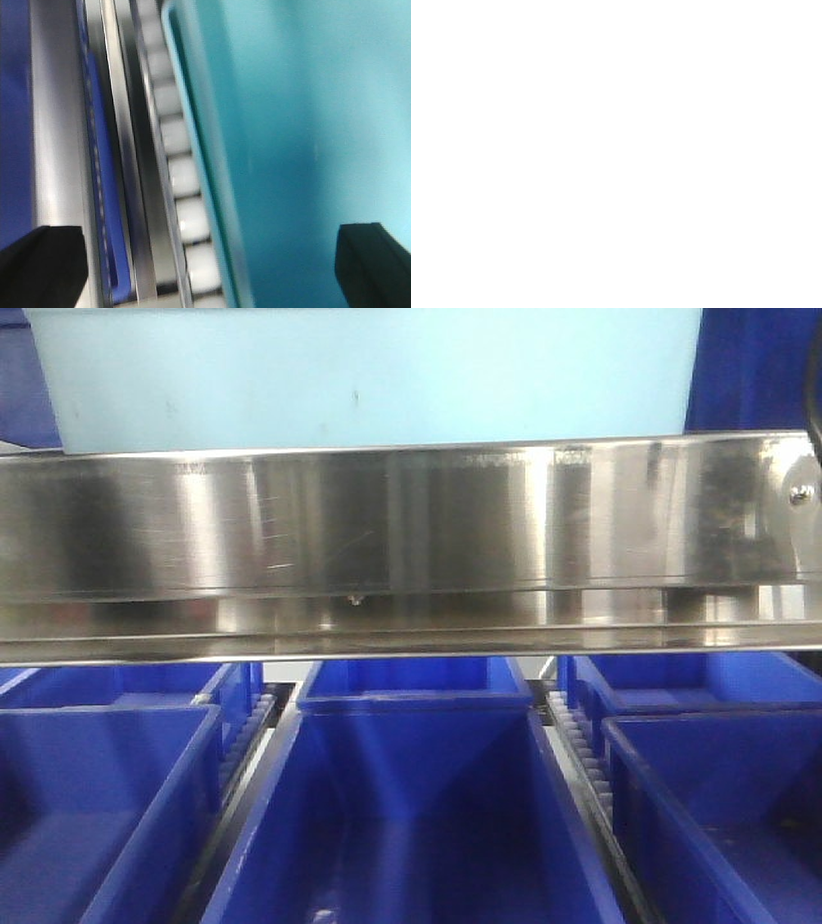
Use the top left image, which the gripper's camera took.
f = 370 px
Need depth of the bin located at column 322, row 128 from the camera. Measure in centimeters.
The camera is 25.0 cm from the bin located at column 322, row 128.
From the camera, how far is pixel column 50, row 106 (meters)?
0.280 m.
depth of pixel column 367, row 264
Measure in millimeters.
92 mm from the camera.
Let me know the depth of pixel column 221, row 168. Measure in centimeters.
16.8 cm or so.
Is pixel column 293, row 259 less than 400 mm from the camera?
yes
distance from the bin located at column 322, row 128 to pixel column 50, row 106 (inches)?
roughly 7.7 in
